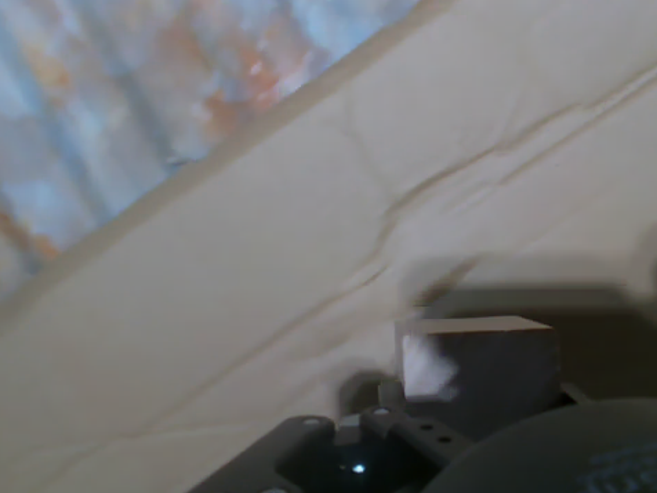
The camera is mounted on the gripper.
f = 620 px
Operator: Report the depth value at the point at column 202, row 282. Use inches. Tell me briefly.
Robot: 12.4 in from the camera.
Operator: Give the 3D distance separating the point at column 395, row 221 and the point at column 4, row 402. Use inches. Tell me briefly.
Robot: About 8.5 in.
Operator: Work out how far the point at column 399, row 158 is from the camera's viewpoint. Use inches. Tell me briefly.
Robot: The depth is 11.9 in.
Operator: i need the depth for the point at column 370, row 359
Use inches. Tell me briefly.
Robot: It's roughly 12.1 in from the lens.
